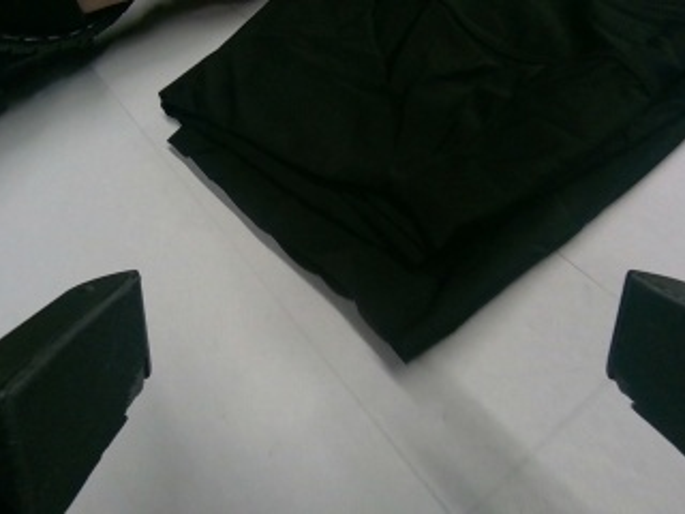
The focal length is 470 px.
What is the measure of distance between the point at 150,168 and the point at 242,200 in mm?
61

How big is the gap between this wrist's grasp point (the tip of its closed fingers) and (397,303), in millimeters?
56

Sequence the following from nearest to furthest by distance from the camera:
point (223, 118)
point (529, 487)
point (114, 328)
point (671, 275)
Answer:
point (114, 328)
point (529, 487)
point (671, 275)
point (223, 118)

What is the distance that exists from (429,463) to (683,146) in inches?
6.49

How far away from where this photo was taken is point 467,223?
171mm

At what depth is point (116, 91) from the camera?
0.862 ft

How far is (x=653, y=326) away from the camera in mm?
84

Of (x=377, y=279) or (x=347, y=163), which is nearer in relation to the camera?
(x=377, y=279)

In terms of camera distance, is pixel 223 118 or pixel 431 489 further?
pixel 223 118

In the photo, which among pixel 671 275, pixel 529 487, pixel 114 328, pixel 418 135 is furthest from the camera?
pixel 418 135

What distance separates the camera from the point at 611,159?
0.18m

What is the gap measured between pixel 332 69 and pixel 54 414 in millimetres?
204

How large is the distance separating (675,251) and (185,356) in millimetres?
185

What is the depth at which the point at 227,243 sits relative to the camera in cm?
19.9

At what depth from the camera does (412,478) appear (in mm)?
145

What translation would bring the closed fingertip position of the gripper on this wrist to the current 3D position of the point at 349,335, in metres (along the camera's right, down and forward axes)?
(-0.004, 0.022, 0.058)

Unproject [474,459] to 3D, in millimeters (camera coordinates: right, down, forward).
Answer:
(41, 63, 145)

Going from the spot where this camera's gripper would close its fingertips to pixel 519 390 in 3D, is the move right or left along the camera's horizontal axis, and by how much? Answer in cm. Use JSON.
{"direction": "right", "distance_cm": 5.1}

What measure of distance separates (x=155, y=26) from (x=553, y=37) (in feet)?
0.76

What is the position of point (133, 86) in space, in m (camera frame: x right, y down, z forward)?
(-0.119, -0.097, 0.262)

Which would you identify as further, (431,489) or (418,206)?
(418,206)

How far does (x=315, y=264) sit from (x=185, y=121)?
0.11 metres

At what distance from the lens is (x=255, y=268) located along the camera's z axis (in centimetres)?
19.1

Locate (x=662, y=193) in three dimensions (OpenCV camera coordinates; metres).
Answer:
(0.125, -0.025, 0.183)

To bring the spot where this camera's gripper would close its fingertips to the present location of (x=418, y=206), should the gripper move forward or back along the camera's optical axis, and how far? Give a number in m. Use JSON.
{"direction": "forward", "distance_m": 0.063}

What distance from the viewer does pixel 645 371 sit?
8.6cm

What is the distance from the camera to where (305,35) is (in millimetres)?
243
